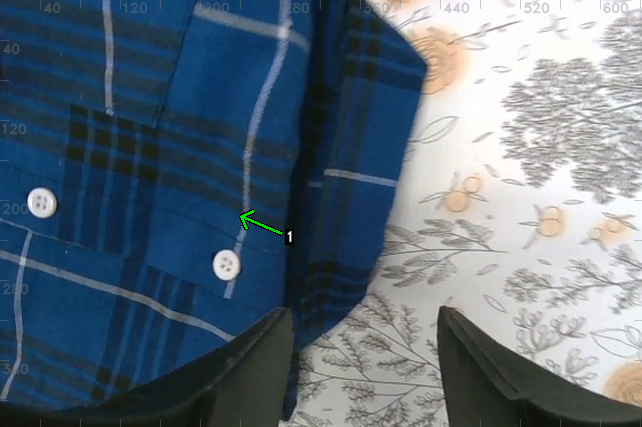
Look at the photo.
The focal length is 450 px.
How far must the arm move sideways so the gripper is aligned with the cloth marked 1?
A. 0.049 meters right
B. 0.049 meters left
B
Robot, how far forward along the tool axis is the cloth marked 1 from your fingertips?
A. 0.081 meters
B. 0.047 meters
B
